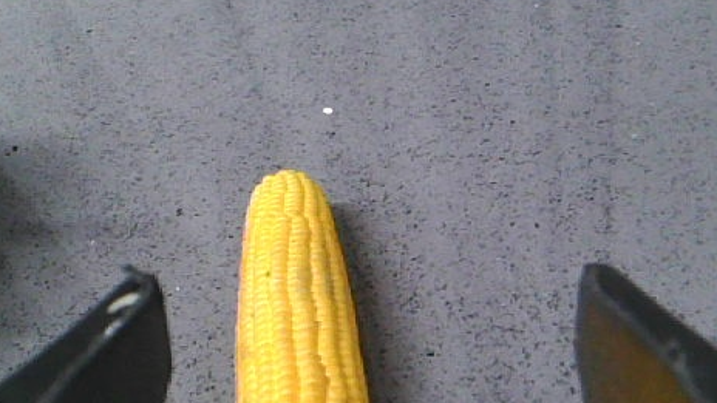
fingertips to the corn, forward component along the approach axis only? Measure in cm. About 13.1 centimetres along the axis.
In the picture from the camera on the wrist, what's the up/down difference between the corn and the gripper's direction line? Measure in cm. Looks like 10.8 centimetres down.
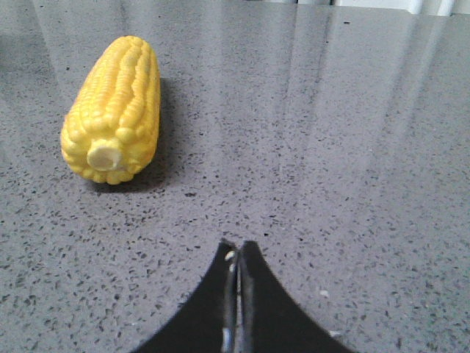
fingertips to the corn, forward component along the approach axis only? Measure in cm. About 8.9 centimetres along the axis.
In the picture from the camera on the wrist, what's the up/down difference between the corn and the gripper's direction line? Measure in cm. Looks like 3.5 centimetres up.
